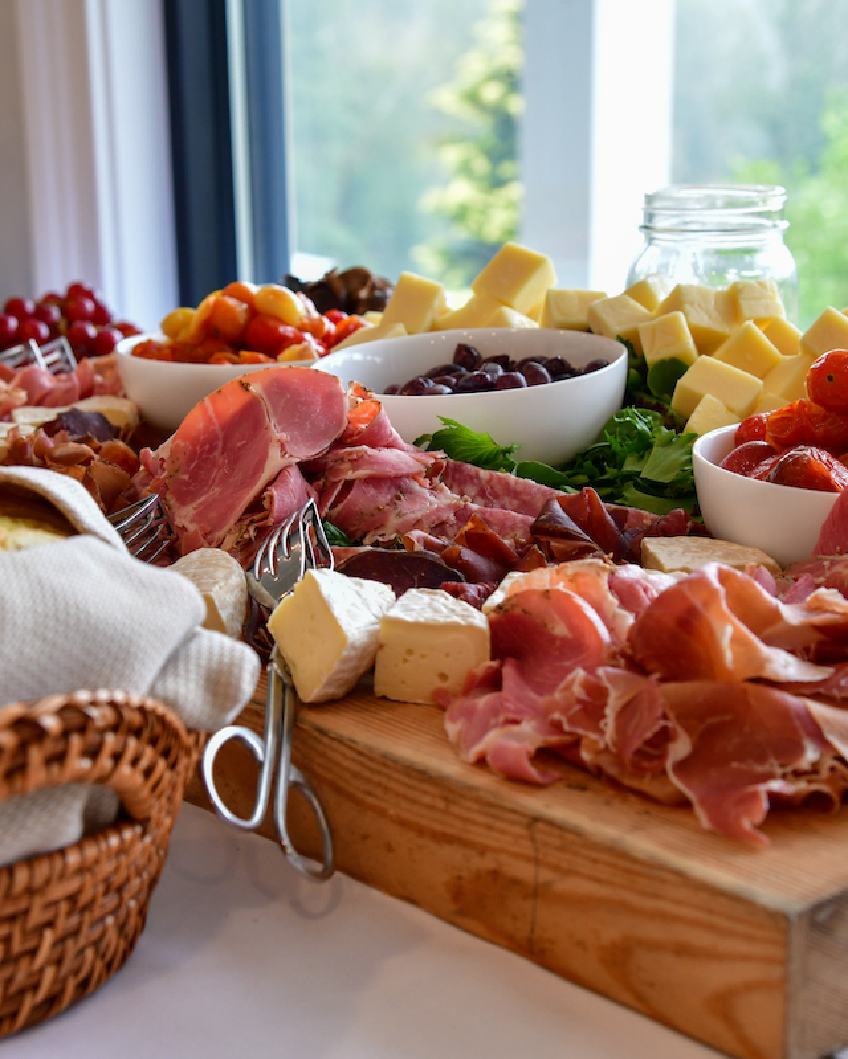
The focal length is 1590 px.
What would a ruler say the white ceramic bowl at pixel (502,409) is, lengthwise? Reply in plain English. Around 17 centimetres, longest side.
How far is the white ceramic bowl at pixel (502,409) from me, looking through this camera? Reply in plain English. It's roughly 85 centimetres from the lens.
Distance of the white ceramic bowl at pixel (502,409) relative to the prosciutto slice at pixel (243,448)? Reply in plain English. Around 16 centimetres, point to point.
